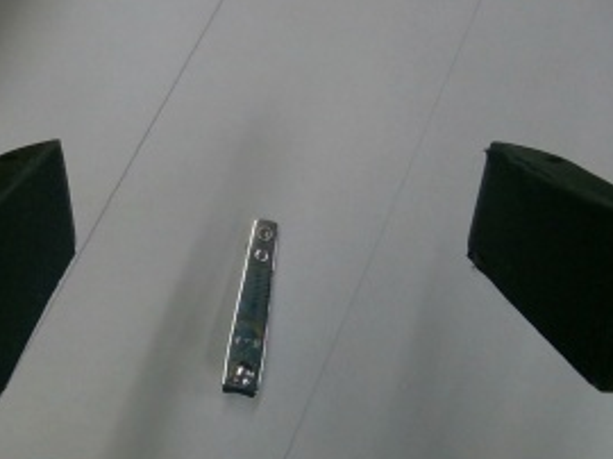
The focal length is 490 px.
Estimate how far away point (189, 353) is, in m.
0.16
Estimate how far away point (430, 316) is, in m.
0.17
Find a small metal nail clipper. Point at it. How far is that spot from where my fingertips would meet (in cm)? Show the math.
Where the fingertips would meet: at (262, 190), depth ≈ 10.8 cm
Small metal nail clipper: at (250, 310), depth ≈ 16.1 cm
Ahead = object depth - fingertip depth = 16.1 - 10.8 = 5.3 cm
Right of the fingertips ≈ -0.1 cm
Down from the fingertips ≈ 3.7 cm
Total distance = √(ahead² + right² + down²) = √(5.3² + (-0.1)² + 3.7²) = 6.5 cm
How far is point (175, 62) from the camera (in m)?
0.19
